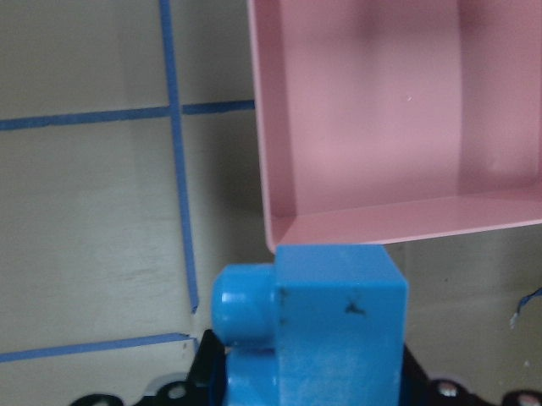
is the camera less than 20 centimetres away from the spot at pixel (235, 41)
No

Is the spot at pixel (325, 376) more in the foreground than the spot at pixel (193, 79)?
Yes

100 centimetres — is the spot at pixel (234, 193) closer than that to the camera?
Yes

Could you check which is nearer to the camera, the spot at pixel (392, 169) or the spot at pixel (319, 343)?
The spot at pixel (319, 343) is closer to the camera.

